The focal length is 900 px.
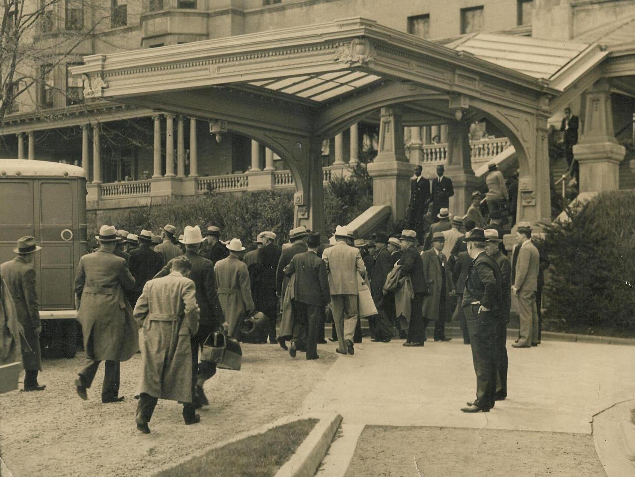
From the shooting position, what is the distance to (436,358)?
1331 centimetres

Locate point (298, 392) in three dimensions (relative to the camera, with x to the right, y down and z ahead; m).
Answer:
(-0.23, 1.88, 10.98)

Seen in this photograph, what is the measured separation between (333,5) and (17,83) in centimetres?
2772

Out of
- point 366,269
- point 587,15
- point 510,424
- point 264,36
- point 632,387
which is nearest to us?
point 510,424

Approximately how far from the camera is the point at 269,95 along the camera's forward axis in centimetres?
1616

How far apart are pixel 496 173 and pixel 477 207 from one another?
1.05 m

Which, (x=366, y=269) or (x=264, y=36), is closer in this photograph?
(x=264, y=36)

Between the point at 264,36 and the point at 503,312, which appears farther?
the point at 264,36

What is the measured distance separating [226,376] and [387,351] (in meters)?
3.13

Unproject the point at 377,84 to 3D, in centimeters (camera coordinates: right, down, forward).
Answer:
(107, -274, 1603)

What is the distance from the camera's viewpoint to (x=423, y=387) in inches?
439

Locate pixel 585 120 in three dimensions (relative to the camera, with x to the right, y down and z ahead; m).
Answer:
(6.23, -2.74, 20.92)

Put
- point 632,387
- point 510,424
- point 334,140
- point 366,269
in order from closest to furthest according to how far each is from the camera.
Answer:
point 510,424, point 632,387, point 366,269, point 334,140

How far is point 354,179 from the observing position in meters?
28.0

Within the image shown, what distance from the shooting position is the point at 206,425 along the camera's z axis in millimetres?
9125

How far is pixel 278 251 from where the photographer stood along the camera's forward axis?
15.1 metres

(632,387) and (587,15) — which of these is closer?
(632,387)

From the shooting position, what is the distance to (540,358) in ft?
43.3

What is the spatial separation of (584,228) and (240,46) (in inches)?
266

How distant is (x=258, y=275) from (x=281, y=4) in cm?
3154

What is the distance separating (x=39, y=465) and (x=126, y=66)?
8.16 metres

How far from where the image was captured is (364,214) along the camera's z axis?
797 inches

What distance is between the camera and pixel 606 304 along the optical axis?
15.1m
